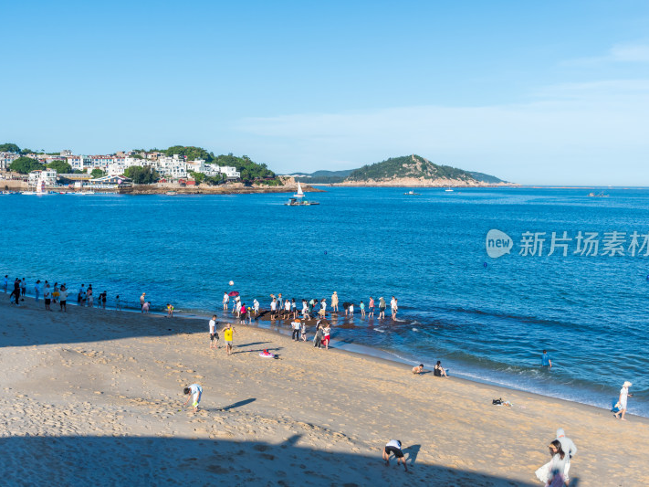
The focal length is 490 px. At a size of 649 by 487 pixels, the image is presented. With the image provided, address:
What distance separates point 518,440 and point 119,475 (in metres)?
10.9

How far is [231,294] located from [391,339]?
38.1ft

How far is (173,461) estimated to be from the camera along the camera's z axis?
35.3 ft

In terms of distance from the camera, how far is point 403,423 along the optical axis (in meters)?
15.1

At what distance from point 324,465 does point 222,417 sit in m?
3.58

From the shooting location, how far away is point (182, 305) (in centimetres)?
3347

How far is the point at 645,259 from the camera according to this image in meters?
56.5

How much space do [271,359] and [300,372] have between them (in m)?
2.12

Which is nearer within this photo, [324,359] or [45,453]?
[45,453]

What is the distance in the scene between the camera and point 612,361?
2322cm

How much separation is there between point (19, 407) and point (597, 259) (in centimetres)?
5827

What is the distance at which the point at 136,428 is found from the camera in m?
12.3

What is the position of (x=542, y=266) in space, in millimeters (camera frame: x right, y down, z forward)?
(22941, 2414, 51905)

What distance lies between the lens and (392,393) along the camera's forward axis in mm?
17943

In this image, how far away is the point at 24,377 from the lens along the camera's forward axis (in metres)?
15.8

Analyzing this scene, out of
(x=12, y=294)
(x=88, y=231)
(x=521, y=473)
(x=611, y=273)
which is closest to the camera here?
(x=521, y=473)

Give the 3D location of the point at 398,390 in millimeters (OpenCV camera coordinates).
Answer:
(2742, 5454, 18287)

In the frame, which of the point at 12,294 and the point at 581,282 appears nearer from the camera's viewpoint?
the point at 12,294

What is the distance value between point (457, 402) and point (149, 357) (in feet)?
39.6

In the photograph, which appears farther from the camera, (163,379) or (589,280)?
(589,280)

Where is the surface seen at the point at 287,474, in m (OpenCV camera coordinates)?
(-0.81, 5.02, 10.70)

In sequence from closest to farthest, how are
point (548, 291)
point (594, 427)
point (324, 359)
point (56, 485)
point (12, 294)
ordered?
point (56, 485) < point (594, 427) < point (324, 359) < point (12, 294) < point (548, 291)

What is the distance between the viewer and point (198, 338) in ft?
80.1
